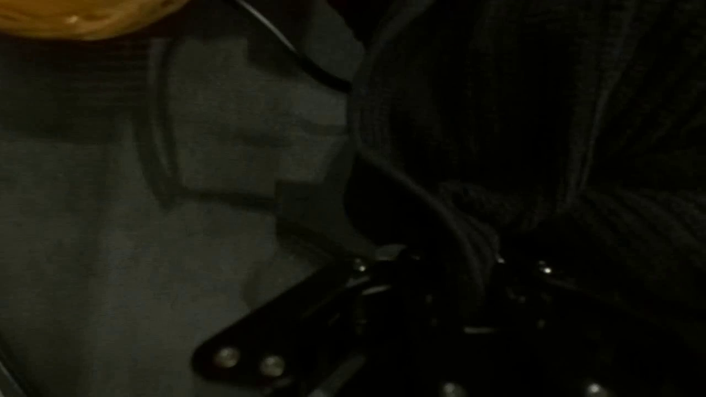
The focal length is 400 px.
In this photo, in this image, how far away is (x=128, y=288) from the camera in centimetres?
21.8

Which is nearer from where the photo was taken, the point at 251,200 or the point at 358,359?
the point at 358,359

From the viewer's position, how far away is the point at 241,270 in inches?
8.00

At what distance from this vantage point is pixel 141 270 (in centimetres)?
21.5

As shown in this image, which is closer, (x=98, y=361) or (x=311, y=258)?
(x=311, y=258)

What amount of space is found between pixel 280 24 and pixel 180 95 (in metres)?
0.062

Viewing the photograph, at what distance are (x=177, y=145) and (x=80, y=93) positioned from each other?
0.062 meters

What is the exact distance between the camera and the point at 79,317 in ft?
0.742

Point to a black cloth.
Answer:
(496, 110)

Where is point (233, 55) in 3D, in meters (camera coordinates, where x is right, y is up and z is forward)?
(-0.058, 0.069, 0.194)

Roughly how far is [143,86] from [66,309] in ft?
0.437

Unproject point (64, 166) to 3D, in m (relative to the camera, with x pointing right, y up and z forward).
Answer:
(-0.156, 0.018, 0.219)

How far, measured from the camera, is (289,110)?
0.626ft

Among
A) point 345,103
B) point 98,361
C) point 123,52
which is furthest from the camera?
point 98,361

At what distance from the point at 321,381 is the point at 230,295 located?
0.119 meters

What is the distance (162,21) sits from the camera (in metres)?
0.200

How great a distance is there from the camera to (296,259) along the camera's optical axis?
0.645 feet

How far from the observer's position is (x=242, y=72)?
194mm
